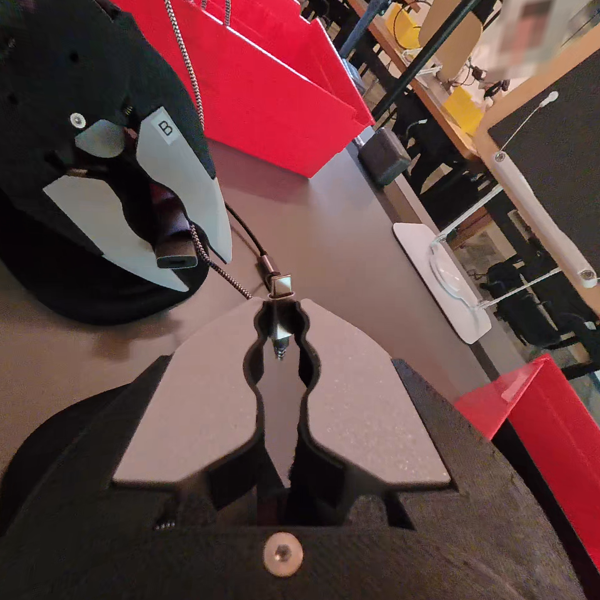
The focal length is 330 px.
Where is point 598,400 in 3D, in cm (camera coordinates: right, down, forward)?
(311.5, 109.0, 362.3)

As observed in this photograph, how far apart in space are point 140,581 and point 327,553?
0.027 m

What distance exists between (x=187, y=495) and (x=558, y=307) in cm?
184.3

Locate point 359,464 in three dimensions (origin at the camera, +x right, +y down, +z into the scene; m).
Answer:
(0.012, 0.033, 0.065)

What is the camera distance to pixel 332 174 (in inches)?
20.74

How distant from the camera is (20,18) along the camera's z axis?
7.6 cm

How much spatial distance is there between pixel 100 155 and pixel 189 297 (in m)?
0.105

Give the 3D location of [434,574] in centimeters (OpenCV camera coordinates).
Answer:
(1.9, 4.0, 4.6)

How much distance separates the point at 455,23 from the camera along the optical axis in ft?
4.578

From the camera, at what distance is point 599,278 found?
0.426m

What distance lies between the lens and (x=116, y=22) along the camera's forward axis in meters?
0.142

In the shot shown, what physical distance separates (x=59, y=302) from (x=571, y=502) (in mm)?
511

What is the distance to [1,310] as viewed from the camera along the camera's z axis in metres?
0.167

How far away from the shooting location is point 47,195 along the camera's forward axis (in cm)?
15.9

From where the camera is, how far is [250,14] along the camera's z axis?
0.455 m

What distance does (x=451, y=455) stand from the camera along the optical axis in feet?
0.225
